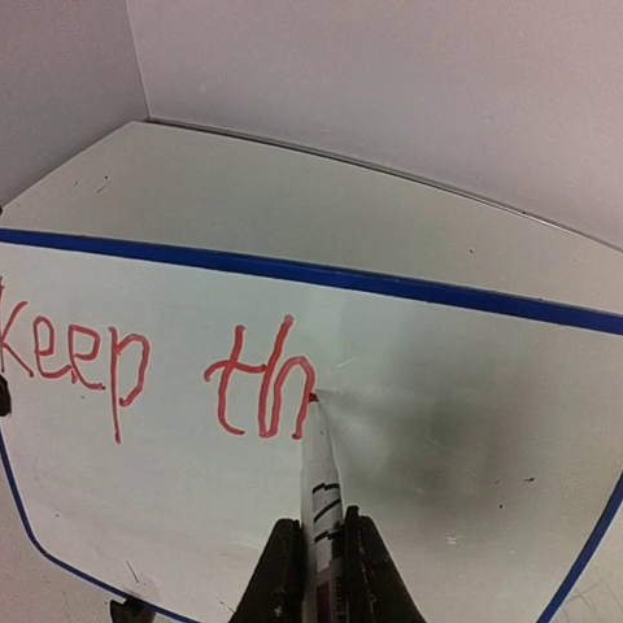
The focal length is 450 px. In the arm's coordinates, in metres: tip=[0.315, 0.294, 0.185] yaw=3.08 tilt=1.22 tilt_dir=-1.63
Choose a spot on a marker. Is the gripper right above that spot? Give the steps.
Marker: at (322, 474)
Where the gripper would land: (332, 537)
Gap right in the image ~ -0.002 m
Gap up in the image ~ 0.016 m
Image right, in the arm's axes = (cos(yaw), sin(yaw)) = (cos(3.08), sin(3.08)) = (-0.998, 0.062)
Image up, in the arm's axes = (-sin(yaw), cos(yaw)) = (-0.062, -0.998)
Move = gap right * image right + gap up * image up = -0.002 * (-0.998, 0.062) + 0.016 * (-0.062, -0.998) = (0.001, -0.016) m
Target = tip + move = (0.315, 0.294) + (0.001, -0.016) = (0.316, 0.278) m
Distance to move = sqrt(0.001**2 + (-0.016)**2) = 0.016 m
Lined up (within 0.02 m)? 0.016 < 0.02, so yes
